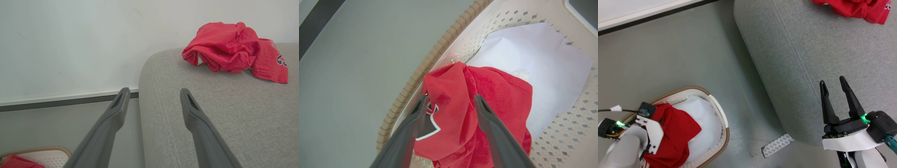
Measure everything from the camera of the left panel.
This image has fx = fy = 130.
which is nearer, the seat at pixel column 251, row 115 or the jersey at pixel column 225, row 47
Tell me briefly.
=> The seat is closer to the camera.
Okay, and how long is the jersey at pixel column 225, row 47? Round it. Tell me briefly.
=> My estimate is 7 inches.
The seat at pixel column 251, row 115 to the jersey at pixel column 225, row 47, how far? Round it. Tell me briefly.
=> About 5 inches, straight-line.
